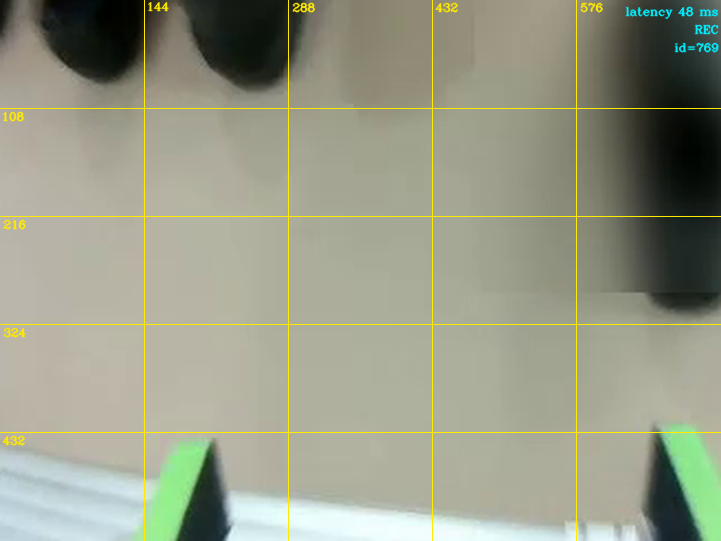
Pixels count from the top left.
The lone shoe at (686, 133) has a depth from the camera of four hundred forty-seven millimetres.
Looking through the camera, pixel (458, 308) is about five hundred thirty-nine millimetres away.
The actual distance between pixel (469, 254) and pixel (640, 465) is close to one hundred eighty-four millimetres.
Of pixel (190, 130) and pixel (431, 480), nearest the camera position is pixel (431, 480).
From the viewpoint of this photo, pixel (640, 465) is four hundred ninety millimetres away.
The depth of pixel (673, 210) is four hundred forty-four millimetres.
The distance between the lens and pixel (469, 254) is five hundred forty-four millimetres.
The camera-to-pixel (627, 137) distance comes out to five hundred thirty-one millimetres.
